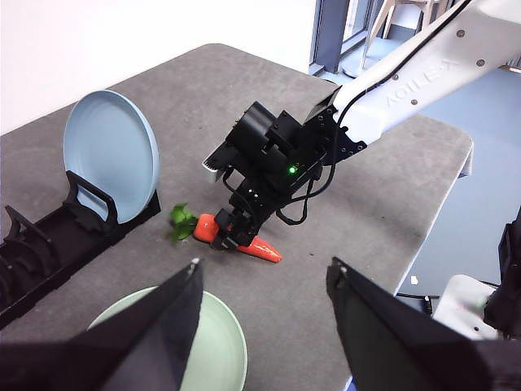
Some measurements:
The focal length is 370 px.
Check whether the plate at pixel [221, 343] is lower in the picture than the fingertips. Yep
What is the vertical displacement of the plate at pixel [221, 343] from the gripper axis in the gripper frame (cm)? 26.2 cm down
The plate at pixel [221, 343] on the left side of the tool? Yep
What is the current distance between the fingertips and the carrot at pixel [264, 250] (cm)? 41.9 cm
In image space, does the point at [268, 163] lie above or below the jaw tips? Above
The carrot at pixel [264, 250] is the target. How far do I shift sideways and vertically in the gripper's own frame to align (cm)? 0.4 cm left, then 19.6 cm down
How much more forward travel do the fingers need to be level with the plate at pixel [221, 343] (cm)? 25.4 cm
